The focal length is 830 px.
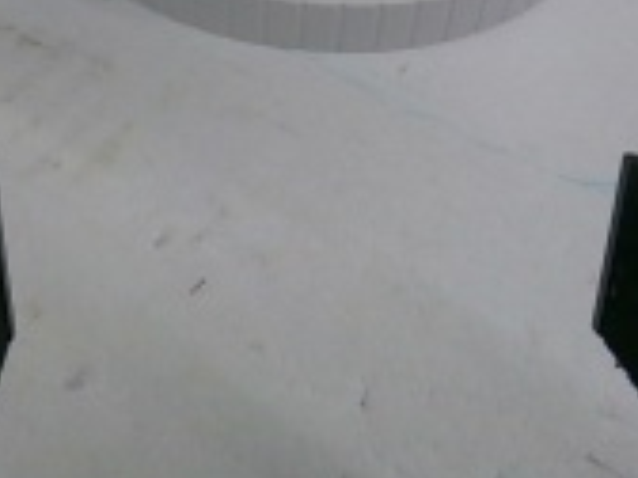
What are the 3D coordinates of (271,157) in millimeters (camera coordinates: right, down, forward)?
(-12, -19, 198)

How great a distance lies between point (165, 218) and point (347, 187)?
4.3 centimetres

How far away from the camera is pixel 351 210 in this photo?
0.189 metres

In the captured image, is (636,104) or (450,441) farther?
(636,104)

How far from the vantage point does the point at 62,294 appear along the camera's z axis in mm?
168

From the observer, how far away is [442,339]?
169 millimetres

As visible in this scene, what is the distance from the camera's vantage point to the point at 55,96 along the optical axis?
0.205 m

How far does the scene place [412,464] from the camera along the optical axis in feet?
0.498

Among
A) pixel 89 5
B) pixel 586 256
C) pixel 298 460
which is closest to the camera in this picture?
pixel 298 460

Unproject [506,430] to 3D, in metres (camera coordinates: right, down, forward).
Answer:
(0.035, 0.036, 0.158)

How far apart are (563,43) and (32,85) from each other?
0.472 ft

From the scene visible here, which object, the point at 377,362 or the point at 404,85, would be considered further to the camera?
the point at 404,85

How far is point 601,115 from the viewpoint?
0.711 feet

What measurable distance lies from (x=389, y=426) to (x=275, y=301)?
0.035 m

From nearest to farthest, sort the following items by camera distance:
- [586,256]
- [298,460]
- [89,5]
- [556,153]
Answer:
1. [298,460]
2. [586,256]
3. [556,153]
4. [89,5]

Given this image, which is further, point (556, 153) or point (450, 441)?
point (556, 153)

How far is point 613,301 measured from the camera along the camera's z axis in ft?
0.353

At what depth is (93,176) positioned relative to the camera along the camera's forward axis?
189mm

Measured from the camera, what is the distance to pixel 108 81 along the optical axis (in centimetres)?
21.0

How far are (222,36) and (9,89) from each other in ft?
0.193

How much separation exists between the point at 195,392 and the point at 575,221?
95 mm

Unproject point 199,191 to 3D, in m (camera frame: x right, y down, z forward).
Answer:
(-0.028, -0.011, 0.189)
